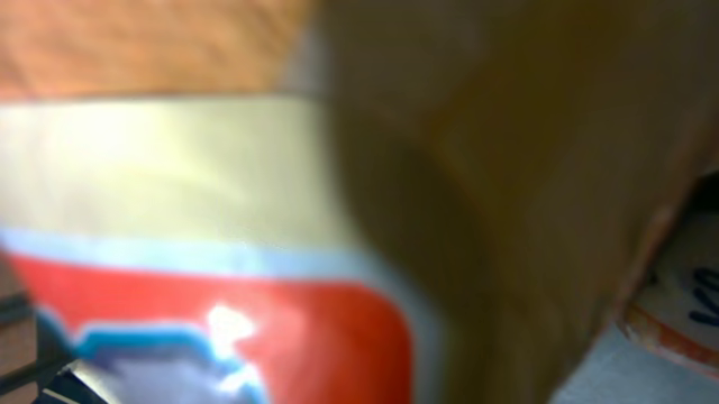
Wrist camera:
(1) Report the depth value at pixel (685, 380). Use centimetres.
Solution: 8.6 centimetres or so.
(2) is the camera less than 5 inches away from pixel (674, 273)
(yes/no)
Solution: yes
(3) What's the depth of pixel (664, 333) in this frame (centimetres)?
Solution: Roughly 6.6 centimetres from the viewpoint.
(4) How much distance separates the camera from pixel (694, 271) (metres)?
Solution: Depth: 0.061 metres.
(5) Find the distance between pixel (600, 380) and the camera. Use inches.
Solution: Maybe 3.8 inches.
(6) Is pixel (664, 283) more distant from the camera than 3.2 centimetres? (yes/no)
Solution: yes
